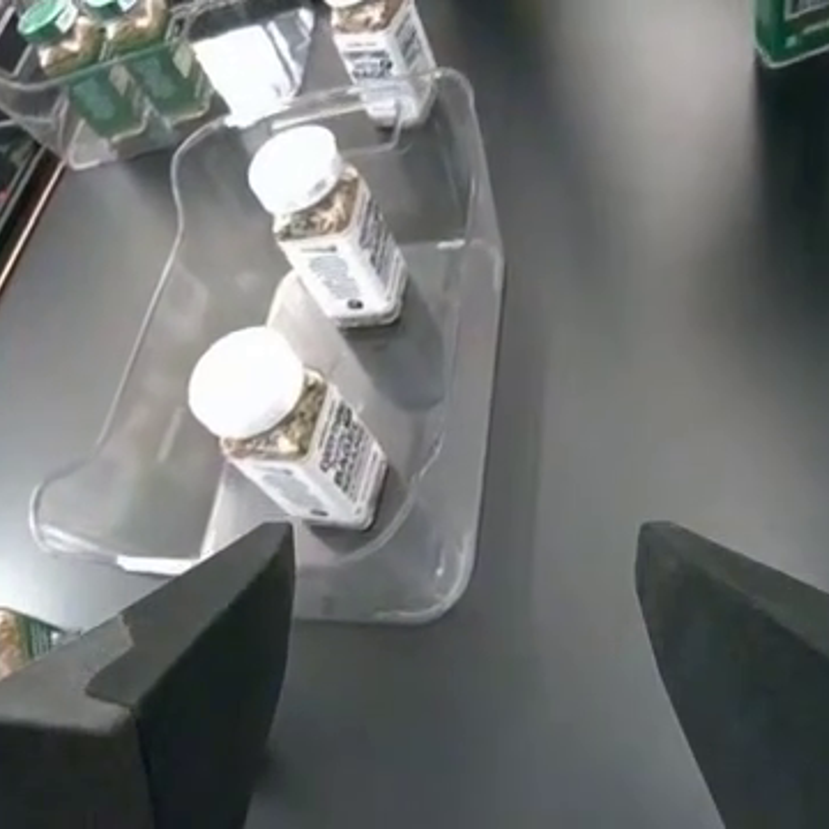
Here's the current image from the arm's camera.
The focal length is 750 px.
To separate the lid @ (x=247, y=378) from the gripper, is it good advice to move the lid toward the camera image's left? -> yes
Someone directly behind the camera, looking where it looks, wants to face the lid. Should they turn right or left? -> left
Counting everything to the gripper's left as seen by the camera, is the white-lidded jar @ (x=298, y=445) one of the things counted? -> yes
